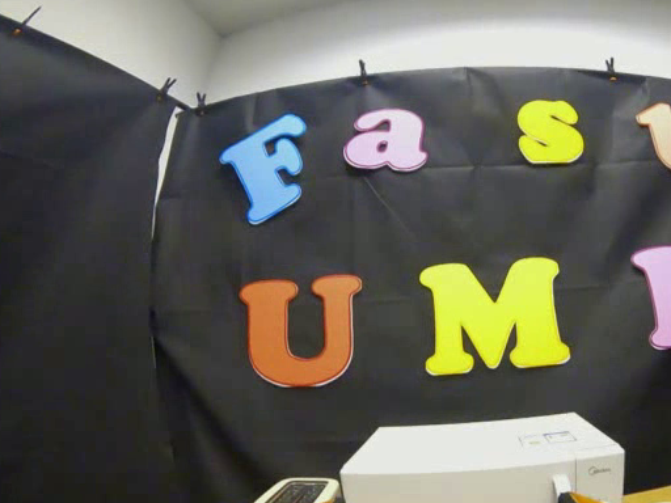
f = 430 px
Calculate the distance from the surface at (613,384) to the surface at (557,64). Spell it out. -> one hundred seven centimetres
Calculate the distance from the surface at (366,254) to the surface at (269,262). Spell it out. -> twenty-five centimetres
Calculate the distance from the surface at (215,417) to the surface at (304,320). Spell it out. -> thirty-six centimetres
What's the range from the camera to the surface at (646,318)? Spell it out. -> seventy-five centimetres
Under 46 centimetres from the camera, the surface at (613,384)? -> no
What distance is the surface at (557,64) from the camera at? Spell it out. -> one hundred six centimetres
From this vantage point, how far off is the surface at (215,417)? Spell it out. -> ninety-five centimetres
Check: the surface at (366,254) nearer than 150 centimetres to camera? -> yes
